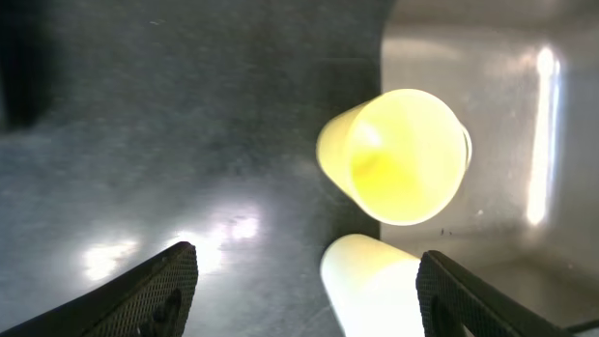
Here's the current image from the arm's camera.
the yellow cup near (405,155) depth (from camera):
8.7 inches.
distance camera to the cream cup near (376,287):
7.5 inches.
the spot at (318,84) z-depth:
9.9 inches.
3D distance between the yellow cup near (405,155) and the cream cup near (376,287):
3.6 inches.
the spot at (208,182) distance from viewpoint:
9.2 inches.
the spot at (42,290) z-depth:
8.1 inches.
